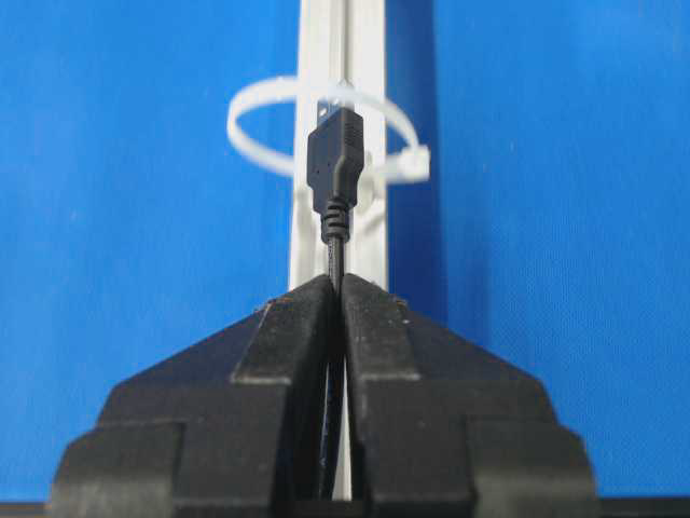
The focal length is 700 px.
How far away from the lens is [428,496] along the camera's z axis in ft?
0.253

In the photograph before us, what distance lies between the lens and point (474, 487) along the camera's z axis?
78 millimetres

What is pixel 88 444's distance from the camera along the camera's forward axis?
0.260 ft

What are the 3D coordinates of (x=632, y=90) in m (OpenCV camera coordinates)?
(0.107, -0.066, 0.258)

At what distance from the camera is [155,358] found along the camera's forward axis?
21.8cm

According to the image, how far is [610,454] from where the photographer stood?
0.208 metres

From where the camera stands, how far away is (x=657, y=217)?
23.8cm

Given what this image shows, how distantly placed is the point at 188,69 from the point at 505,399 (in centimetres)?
20.8

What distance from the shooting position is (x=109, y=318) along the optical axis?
8.76 inches

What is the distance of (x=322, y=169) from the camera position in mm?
156

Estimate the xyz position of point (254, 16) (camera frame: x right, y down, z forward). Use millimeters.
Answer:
(-33, -97, 269)

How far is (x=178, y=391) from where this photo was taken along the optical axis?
0.297 feet

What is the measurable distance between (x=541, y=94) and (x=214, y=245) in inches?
5.15

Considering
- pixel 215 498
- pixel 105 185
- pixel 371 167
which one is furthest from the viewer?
pixel 105 185

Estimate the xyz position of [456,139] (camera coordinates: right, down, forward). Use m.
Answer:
(0.041, -0.046, 0.249)

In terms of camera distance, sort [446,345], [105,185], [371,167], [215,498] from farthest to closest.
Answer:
1. [105,185]
2. [371,167]
3. [446,345]
4. [215,498]

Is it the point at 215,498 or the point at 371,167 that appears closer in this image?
the point at 215,498

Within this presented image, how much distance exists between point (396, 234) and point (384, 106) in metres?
0.070

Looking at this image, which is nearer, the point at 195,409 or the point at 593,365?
the point at 195,409

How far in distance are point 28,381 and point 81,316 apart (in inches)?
0.97

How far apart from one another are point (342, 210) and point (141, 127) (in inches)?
5.06

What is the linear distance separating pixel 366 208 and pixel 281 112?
0.066 metres

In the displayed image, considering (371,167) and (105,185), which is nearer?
(371,167)
